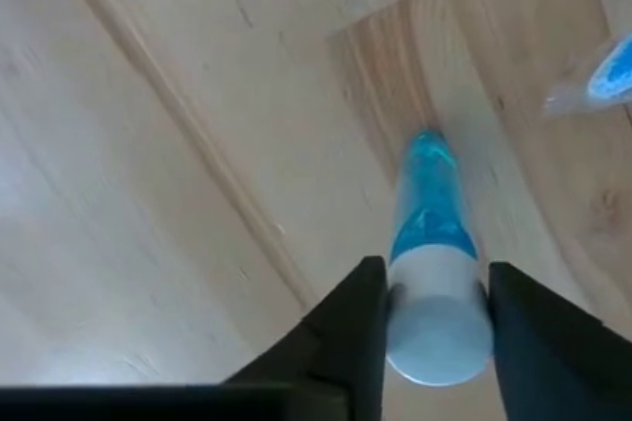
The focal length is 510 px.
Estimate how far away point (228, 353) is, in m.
0.225
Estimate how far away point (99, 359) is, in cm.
23.0
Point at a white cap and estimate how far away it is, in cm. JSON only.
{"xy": [436, 320], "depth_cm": 9.2}
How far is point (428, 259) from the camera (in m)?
0.101
